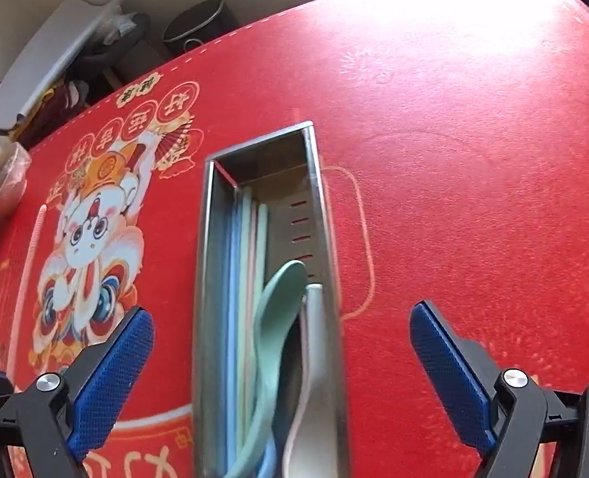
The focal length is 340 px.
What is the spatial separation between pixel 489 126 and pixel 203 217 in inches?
9.65

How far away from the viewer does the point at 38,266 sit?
1.305ft

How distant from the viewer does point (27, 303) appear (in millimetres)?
374

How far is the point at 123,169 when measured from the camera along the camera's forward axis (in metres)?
0.405

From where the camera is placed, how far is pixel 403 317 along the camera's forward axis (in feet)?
0.692

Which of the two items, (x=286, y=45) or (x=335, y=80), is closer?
(x=335, y=80)

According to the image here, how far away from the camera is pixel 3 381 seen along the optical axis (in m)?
0.136

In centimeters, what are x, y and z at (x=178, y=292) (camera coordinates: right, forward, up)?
(-10.0, 28.5, -4.7)

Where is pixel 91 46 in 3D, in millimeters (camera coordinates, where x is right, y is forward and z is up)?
(-644, 829, 611)

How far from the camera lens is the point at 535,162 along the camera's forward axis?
0.215 meters

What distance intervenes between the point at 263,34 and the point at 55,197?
417 mm

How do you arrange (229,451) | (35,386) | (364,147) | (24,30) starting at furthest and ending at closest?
1. (24,30)
2. (364,147)
3. (229,451)
4. (35,386)

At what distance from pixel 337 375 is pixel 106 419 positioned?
0.123 meters

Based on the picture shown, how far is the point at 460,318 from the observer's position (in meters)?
0.196

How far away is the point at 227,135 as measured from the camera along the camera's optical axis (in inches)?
13.82

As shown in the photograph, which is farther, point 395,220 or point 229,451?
point 395,220

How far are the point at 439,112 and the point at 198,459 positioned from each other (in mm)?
320

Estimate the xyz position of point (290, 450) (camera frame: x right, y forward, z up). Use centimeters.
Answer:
(-0.1, 17.8, -12.7)

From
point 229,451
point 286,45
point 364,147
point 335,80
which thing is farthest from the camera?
point 286,45

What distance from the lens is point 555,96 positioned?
0.741ft

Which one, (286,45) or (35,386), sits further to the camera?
(286,45)

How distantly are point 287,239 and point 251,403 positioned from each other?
0.414 feet

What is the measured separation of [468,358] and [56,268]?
1.525 ft
